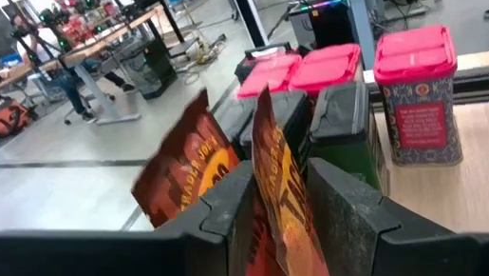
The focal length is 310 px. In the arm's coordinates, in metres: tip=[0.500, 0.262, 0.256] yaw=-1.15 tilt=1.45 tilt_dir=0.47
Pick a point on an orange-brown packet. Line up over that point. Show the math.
Orange-brown packet: pixel (275, 182)
Where the gripper would land: (282, 172)
Gap right in the image ≈ -0.003 m
Gap up in the image ≈ -0.005 m
Image right, in the arm's axes = (cos(yaw), sin(yaw)) = (cos(-1.15), sin(-1.15)) = (0.408, -0.913)
Image up, in the arm's axes = (-sin(yaw), cos(yaw)) = (0.913, 0.408)
Move = gap right × image right + gap up × image up = -0.003 × (0.408, -0.913) + (-0.005) × (0.913, 0.408) = (-0.006, 0.001) m
Goal = tip + move = (0.500, 0.262) + (-0.006, 0.001) = (0.494, 0.263) m
Length of the move = √((-0.006)² + 0.001²) = 0.006 m
Lined up to begin with (within 0.02 m)? 0.006 < 0.02, so yes
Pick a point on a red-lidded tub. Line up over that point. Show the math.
Red-lidded tub: pixel (415, 88)
Where the gripper would land: (282, 172)
Gap right in the image ≈ 0.081 m
Gap up in the image ≈ 0.089 m
Image right, in the arm's axes = (cos(yaw), sin(yaw)) = (cos(-1.15), sin(-1.15)) = (0.408, -0.913)
Image up, in the arm's axes = (-sin(yaw), cos(yaw)) = (0.913, 0.408)
Move = gap right × image right + gap up × image up = 0.081 × (0.408, -0.913) + 0.089 × (0.913, 0.408) = (0.114, -0.038) m
Goal = tip + move = (0.500, 0.262) + (0.114, -0.038) = (0.614, 0.224) m
Length of the move = √(0.114² + (-0.038)²) = 0.120 m
Lined up to begin with (within 0.02 m)? 0.120 ≥ 0.02, so no
